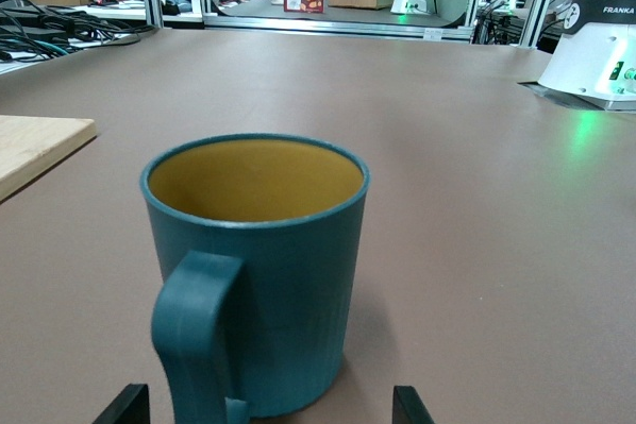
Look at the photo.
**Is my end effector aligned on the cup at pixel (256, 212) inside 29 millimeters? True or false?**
False.

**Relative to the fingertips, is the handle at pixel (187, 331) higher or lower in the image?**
Higher.

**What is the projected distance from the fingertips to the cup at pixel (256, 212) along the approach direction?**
1.3 inches.

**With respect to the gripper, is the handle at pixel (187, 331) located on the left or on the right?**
Left.

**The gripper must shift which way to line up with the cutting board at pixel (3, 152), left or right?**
Left.

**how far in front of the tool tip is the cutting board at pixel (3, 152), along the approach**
8.0 inches.

